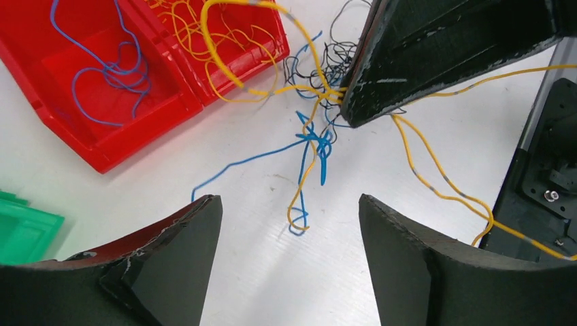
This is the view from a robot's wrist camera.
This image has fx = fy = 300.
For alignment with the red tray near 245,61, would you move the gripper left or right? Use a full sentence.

To center on the red tray near 245,61, the arm must translate left.

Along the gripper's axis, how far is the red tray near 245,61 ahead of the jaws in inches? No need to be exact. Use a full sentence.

Counting only the direction the gripper points, the red tray near 245,61 is ahead of the jaw tips by 8 inches.

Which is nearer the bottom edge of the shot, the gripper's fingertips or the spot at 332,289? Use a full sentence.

The spot at 332,289 is closer to the bottom edge than the gripper's fingertips.

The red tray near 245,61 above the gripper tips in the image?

Yes.

